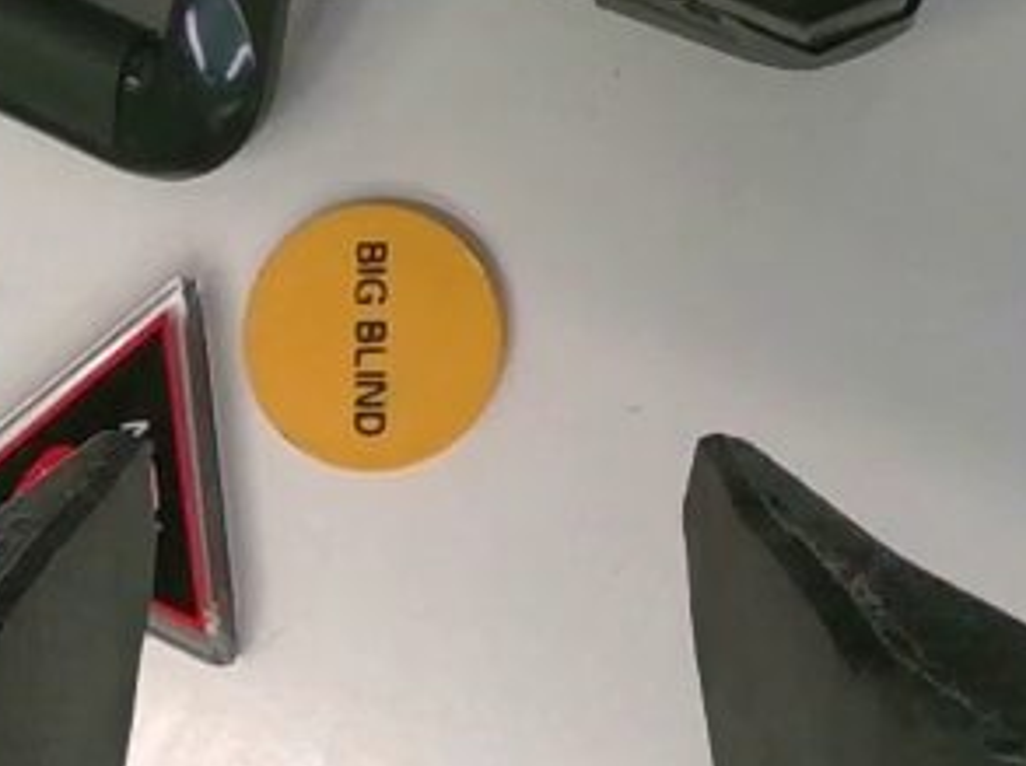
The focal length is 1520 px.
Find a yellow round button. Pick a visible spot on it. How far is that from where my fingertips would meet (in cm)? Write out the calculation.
Where the fingertips would meet: pixel (421, 462), depth ~ 14.9 cm
Yellow round button: pixel (376, 309), depth ~ 27.0 cm
Forward = object depth - fingertip depth = 27.0 - 14.9 = 12.1 cm
Right of the fingertips ~ -0.9 cm
Down from the fingertips ~ -1.4 cm
Distance = sqrt(forward**2 + right**2 + down**2) = sqrt(12.1**2 + (-0.9)**2 + (-1.4)**2) = 12.2 cm
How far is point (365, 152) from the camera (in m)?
0.276
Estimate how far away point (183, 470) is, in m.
0.272
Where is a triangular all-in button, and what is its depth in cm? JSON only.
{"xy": [131, 393], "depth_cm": 27.6}
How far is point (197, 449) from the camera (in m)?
0.272
